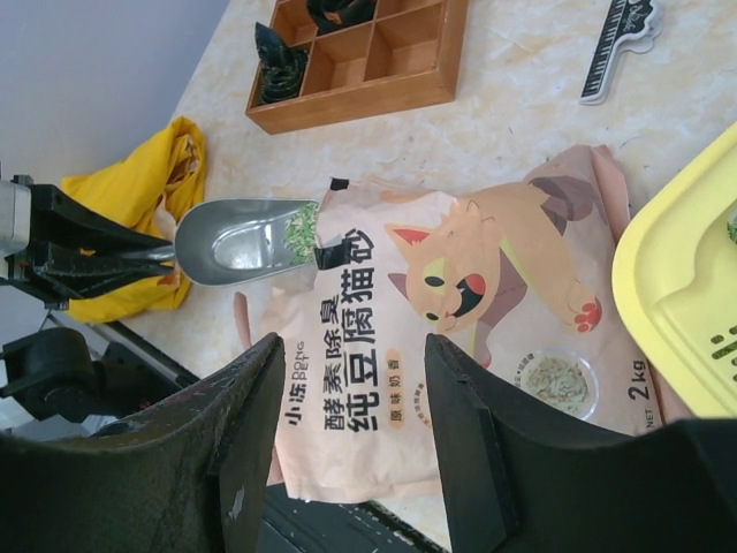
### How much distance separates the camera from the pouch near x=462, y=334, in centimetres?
31.5

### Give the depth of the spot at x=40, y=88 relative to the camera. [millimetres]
653

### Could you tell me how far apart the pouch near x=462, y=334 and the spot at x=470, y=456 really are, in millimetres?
229

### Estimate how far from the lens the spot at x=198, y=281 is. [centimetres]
39.6

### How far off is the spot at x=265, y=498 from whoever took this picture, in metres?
0.434

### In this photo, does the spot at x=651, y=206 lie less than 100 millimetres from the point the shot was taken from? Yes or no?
No

